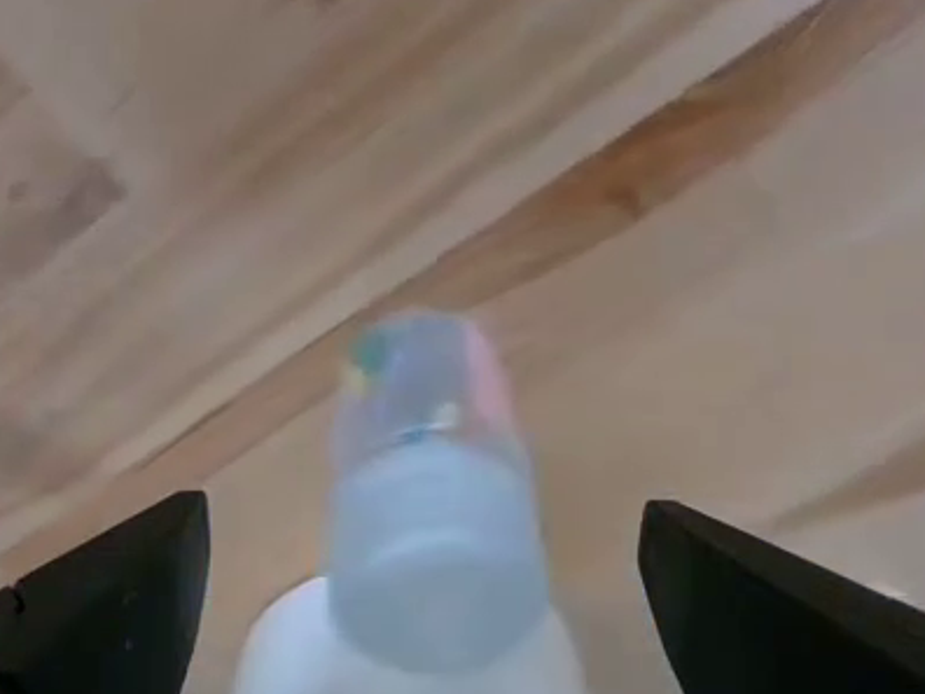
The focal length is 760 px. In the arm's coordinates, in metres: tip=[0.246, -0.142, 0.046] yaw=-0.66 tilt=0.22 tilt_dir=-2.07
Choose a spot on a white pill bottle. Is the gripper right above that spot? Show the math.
White pill bottle: at (419, 657)
Going straight down, the gripper lands at: (437, 538)
Gap right in the picture ≈ -0.002 m
Gap up in the picture ≈ -0.020 m
Picture right, in the arm's axes = (cos(yaw), sin(yaw)) = (cos(-0.66), sin(-0.66)) = (0.790, -0.613)
Picture up, in the arm's axes = (-sin(yaw), cos(yaw)) = (0.613, 0.790)
Move = gap right × picture right + gap up × picture up = -0.002 × (0.790, -0.613) + (-0.020) × (0.613, 0.790) = (-0.014, -0.015) m
New position = tip + move = (0.246, -0.142) + (-0.014, -0.015) = (0.232, -0.157) m
Distance to move = √((-0.014)² + (-0.015)²) = 0.021 m
Lined up (within 0.02 m)? 0.021 ≥ 0.02, so no
